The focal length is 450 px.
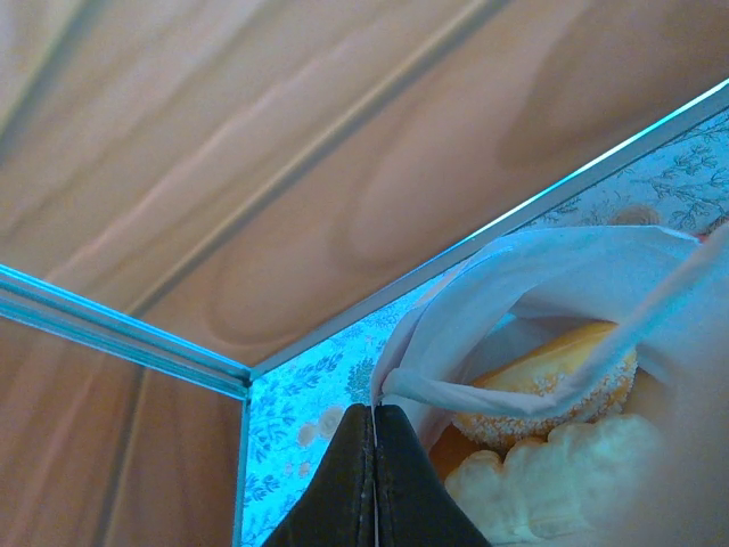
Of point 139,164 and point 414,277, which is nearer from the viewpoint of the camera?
point 139,164

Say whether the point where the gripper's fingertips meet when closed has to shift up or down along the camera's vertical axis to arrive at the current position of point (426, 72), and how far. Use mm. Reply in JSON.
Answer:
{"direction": "up", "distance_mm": 204}

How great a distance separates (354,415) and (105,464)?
545 millimetres

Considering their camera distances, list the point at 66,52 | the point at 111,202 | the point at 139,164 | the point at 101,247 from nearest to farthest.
the point at 66,52 < the point at 139,164 < the point at 111,202 < the point at 101,247

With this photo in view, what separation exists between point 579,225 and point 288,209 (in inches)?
11.30

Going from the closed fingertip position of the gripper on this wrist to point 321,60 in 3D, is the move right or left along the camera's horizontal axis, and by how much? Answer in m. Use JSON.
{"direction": "left", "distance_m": 0.037}

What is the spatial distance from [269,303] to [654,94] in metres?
0.477

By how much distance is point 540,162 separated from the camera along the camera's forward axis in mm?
452

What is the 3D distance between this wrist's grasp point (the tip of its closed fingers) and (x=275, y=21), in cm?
33.9

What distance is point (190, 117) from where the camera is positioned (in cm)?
38.8

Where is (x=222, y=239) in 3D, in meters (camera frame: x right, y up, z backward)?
(-0.159, 0.036, -0.495)

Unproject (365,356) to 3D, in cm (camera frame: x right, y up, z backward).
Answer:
(0.0, -9.6, -51.1)

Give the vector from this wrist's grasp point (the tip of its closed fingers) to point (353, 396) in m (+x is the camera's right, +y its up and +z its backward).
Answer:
(-0.015, -0.104, -0.397)

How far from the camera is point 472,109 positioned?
0.407 meters

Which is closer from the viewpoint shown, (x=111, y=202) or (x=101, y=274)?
(x=111, y=202)

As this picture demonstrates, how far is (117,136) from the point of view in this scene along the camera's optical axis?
39.2cm

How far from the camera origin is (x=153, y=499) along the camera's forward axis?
1.711 feet

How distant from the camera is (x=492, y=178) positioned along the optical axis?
462mm

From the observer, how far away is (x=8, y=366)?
1.560 ft

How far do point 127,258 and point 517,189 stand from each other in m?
0.439

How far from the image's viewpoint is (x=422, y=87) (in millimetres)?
388

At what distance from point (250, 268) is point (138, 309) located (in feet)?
0.545

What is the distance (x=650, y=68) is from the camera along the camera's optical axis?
0.388 metres

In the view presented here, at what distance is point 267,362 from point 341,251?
0.761ft

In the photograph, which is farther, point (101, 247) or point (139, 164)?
point (101, 247)

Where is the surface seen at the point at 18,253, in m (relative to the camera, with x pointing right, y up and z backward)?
(-0.376, 0.020, -0.476)

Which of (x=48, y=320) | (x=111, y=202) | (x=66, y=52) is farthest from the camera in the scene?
(x=48, y=320)
